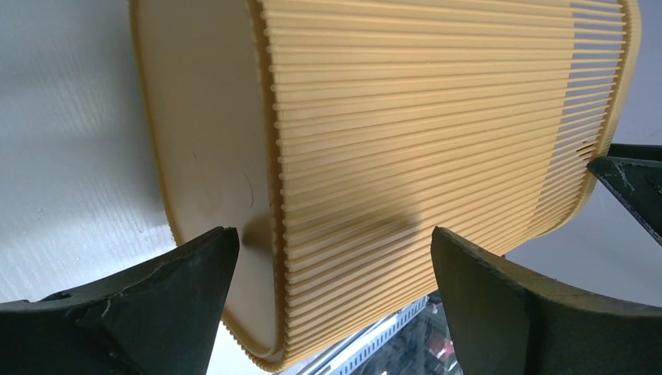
From this vantage point, how far off is the spot at pixel (578, 60) (cm)? Answer: 19.6
the spot at pixel (116, 335) further from lens than the spot at pixel (18, 220)
(Y/N) Answer: N
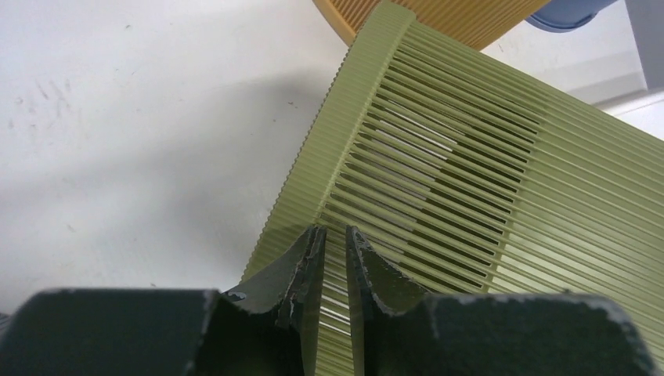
From this vantage point, how far off is the spot at pixel (23, 299) (cm)? Answer: 30.4
the spot at pixel (43, 59) further from lens than the spot at pixel (364, 208)
(Y/N) Answer: Y
